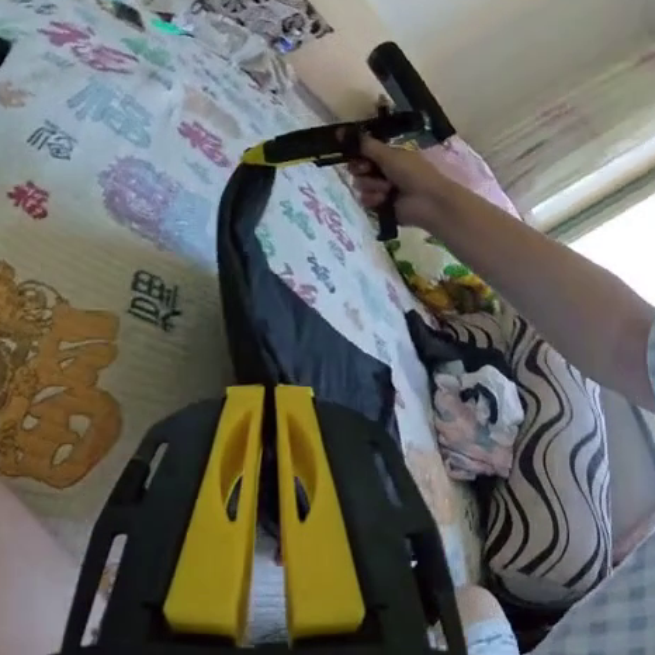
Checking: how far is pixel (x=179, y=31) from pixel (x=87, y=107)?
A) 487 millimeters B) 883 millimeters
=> B
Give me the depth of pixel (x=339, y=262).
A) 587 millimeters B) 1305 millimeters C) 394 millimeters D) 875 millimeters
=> D
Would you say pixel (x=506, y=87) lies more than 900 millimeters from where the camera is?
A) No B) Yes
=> B
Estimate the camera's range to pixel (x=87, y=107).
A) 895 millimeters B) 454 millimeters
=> B
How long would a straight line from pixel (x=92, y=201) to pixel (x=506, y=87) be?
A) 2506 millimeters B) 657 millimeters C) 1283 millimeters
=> A
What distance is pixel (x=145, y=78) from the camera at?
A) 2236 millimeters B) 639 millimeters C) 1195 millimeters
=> B
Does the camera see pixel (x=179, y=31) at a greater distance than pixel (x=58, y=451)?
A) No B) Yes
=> B
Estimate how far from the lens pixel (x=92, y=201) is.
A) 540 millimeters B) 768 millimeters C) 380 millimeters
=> C
